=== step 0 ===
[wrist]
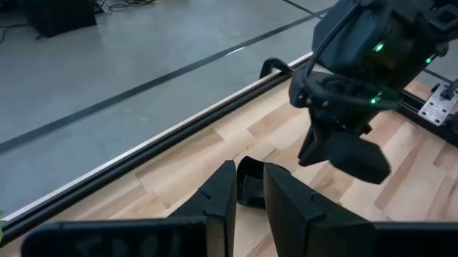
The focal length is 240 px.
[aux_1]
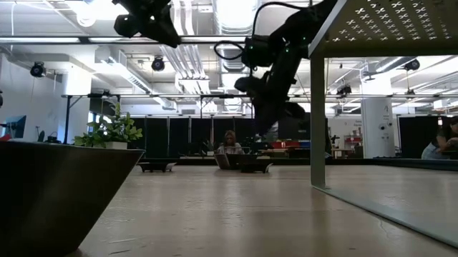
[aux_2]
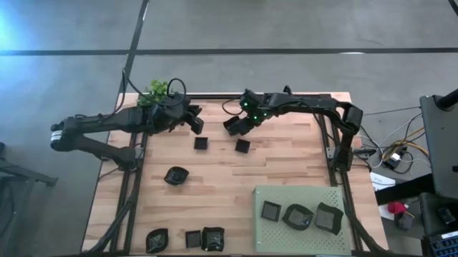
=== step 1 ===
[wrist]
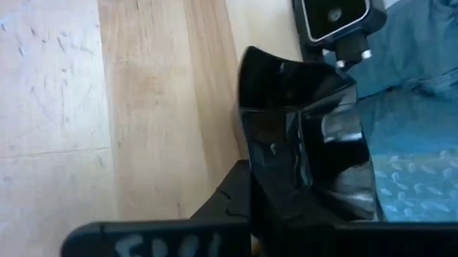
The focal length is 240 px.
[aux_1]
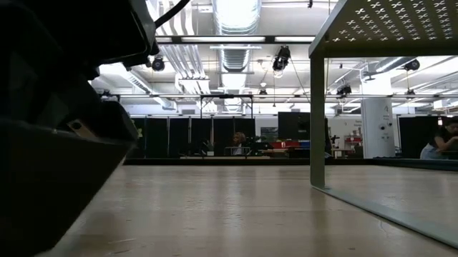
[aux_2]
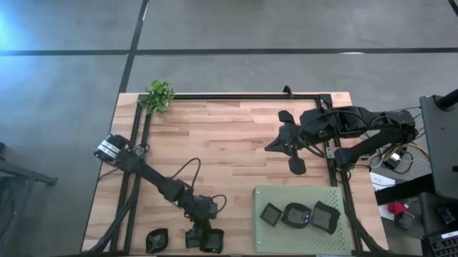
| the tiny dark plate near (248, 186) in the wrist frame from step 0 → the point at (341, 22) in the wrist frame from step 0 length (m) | 0.27 |
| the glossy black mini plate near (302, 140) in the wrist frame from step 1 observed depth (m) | 0.15 |
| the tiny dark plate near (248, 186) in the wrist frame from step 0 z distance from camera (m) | 0.39 |
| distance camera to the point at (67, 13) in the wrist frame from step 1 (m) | 0.10 |
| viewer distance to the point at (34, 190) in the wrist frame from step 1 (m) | 0.09 |
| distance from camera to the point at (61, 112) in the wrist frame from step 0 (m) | 1.56 |
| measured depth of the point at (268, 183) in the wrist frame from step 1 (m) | 0.08 |
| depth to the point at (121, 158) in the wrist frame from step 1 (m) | 0.10 |
